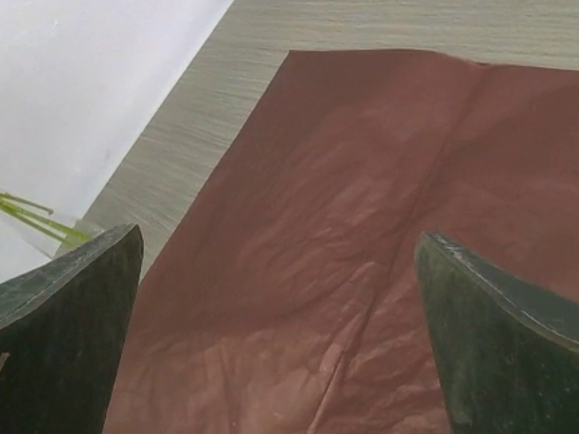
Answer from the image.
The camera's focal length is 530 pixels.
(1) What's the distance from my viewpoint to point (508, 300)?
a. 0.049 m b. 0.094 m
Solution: b.
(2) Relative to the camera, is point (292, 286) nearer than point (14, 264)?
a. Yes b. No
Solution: a.
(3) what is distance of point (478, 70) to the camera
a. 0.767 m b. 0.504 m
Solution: b.
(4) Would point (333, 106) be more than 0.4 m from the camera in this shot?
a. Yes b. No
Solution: a.
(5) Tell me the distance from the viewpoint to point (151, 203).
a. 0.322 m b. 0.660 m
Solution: b.
